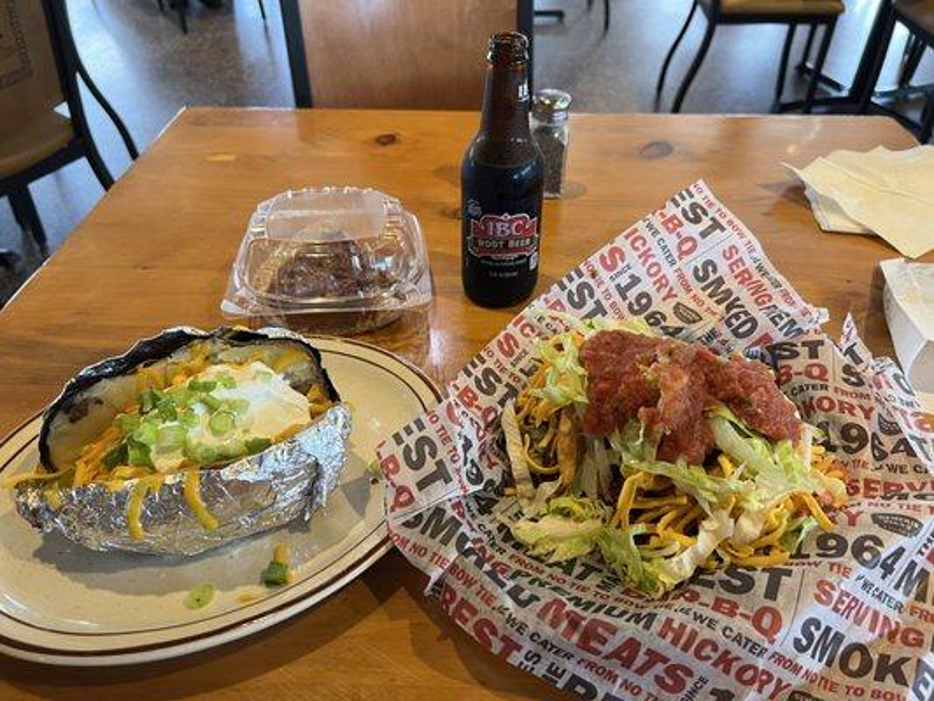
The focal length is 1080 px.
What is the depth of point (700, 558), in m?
0.606
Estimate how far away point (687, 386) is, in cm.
63.4
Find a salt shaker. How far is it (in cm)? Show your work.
Pixel: (552, 135)
Edges: (549, 88), (554, 197)
Size in pixels = √((554 - 549)² + (197 - 88)²) = 109 px
Physical size ≈ 9.4 cm
Depth = focal length · physical size / size in pixels = 1080 · 9.4 / 109 = 93.1 cm
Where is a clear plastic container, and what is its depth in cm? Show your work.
Pixel: (330, 261)
Edges: (232, 272), (426, 253)
Size in pixels = √((426 - 232)² + (272 - 253)²) = 195 px
Physical size ≈ 15.0 cm
Depth = focal length · physical size / size in pixels = 1080 · 15.0 / 195 = 83.1 cm
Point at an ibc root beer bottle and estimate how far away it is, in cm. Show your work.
Pixel: (503, 186)
Edges: (496, 305), (510, 32)
Size in pixels = √((510 - 496)² + (305 - 32)²) = 273 px
Physical size ≈ 19.3 cm
Depth = focal length · physical size / size in pixels = 1080 · 19.3 / 273 = 76.4 cm
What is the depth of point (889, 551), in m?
0.592
